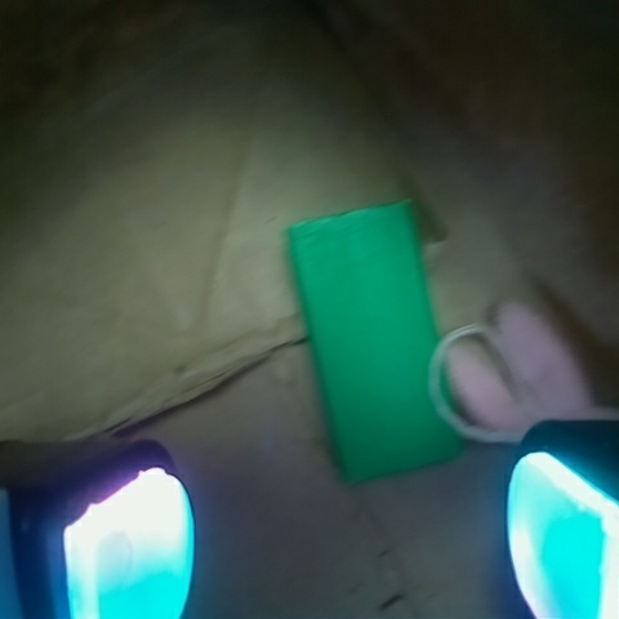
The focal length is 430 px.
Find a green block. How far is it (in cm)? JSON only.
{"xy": [356, 261], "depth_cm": 11.3}
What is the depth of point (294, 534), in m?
0.112
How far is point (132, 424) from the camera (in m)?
0.109
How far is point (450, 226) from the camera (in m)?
0.123
